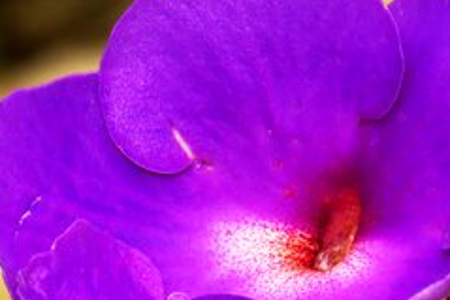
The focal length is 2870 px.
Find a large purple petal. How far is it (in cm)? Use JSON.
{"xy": [251, 66], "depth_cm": 22.4}
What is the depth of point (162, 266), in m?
0.223
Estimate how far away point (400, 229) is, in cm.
22.3
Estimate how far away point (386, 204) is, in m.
0.227
